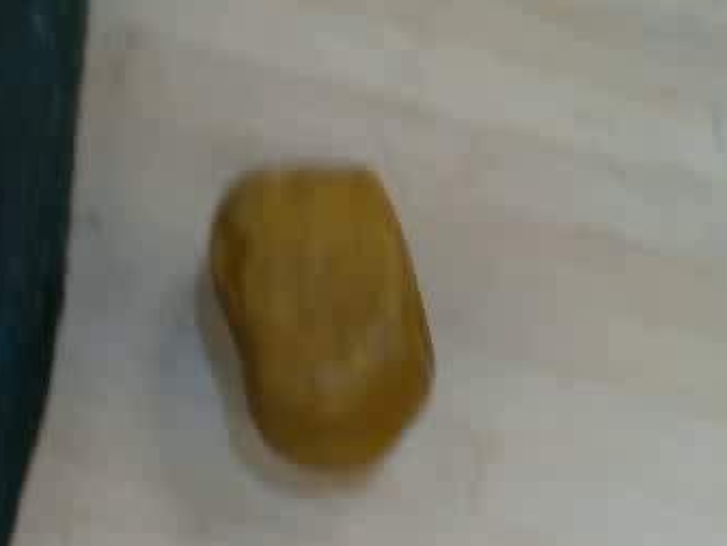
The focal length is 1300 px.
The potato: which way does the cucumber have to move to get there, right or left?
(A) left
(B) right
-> (B)
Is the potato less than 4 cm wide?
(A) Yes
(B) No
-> (B)
